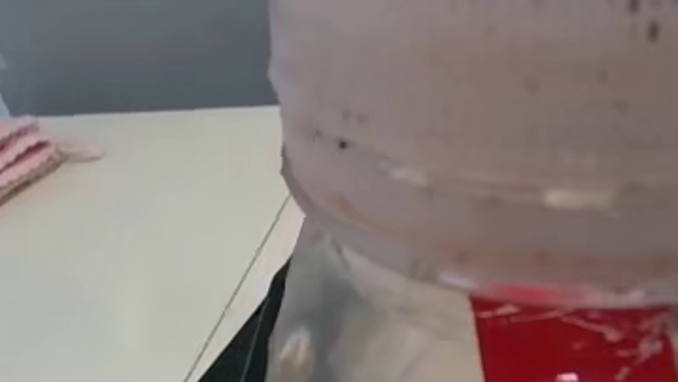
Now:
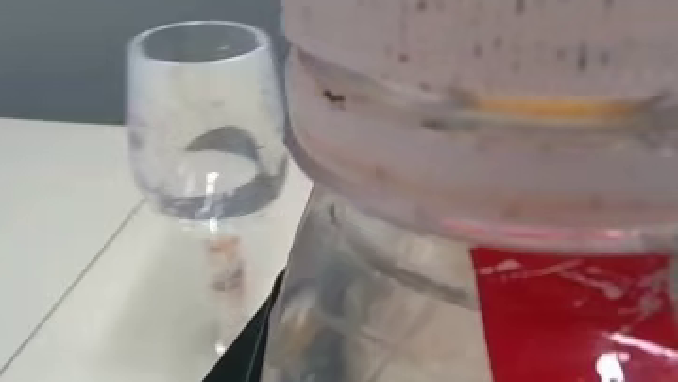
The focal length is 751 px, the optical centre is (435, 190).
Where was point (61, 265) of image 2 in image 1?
[235, 243]
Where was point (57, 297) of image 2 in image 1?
[236, 274]
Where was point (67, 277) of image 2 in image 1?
[242, 254]
